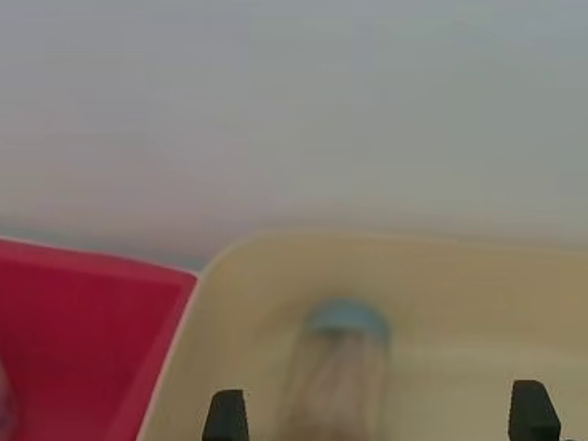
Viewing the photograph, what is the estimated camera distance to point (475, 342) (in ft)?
1.21

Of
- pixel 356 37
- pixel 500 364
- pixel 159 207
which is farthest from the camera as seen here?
pixel 159 207

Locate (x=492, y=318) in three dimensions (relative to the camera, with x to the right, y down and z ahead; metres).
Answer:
(0.117, 0.058, 0.360)

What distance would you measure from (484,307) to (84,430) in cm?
22.9

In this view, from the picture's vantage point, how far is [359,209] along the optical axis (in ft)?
1.26

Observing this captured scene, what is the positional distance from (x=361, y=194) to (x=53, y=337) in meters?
0.19

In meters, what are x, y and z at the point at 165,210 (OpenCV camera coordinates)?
(-0.082, -0.005, 0.417)

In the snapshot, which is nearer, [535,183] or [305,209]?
[535,183]

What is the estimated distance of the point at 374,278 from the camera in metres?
0.35

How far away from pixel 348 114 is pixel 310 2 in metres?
0.06

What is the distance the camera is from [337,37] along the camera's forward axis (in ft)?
1.06

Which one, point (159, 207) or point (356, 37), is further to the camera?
point (159, 207)

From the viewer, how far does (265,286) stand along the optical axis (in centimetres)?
35.5

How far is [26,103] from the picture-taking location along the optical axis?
39.0 centimetres

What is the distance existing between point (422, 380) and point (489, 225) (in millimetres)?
102

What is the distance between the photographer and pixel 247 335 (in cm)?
36.3

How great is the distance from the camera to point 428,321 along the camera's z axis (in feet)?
1.20
